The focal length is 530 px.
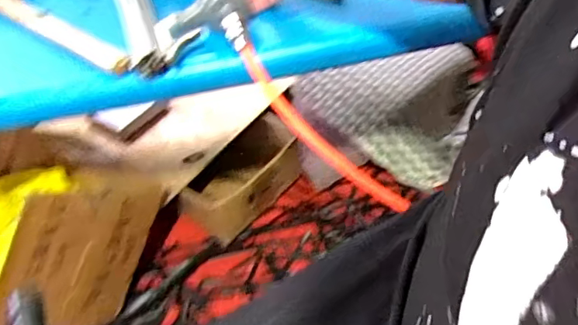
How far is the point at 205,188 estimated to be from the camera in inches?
42.20

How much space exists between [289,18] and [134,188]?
0.400 m

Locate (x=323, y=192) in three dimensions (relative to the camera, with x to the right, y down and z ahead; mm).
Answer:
(70, 59, 1047)

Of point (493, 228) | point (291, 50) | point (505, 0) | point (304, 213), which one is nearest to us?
point (493, 228)

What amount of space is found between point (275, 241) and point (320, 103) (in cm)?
28.3

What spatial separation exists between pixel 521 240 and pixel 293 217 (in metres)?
0.861

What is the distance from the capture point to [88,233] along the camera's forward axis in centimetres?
79.2

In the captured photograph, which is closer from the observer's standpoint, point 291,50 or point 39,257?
point 291,50

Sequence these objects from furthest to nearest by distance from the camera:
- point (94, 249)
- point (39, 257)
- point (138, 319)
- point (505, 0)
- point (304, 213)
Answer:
1. point (304, 213)
2. point (138, 319)
3. point (94, 249)
4. point (39, 257)
5. point (505, 0)

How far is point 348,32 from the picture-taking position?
1.888 feet

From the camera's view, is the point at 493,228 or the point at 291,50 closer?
the point at 493,228

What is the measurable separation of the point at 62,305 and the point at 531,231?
0.779 m

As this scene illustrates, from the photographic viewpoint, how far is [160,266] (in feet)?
3.265

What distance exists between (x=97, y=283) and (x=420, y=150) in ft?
2.074

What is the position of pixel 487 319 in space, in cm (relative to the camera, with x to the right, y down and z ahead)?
(7.1, 5.6, 18.7)

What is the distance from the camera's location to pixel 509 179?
18.5 cm

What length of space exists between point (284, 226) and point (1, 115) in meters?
0.558

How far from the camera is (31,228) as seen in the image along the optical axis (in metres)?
0.713

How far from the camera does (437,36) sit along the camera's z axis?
0.580 m

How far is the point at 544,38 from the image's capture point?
0.207m

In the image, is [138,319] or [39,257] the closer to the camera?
[39,257]

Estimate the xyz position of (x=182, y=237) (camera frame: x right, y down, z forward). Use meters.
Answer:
(-0.199, 0.141, 1.020)

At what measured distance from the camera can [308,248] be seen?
978 millimetres
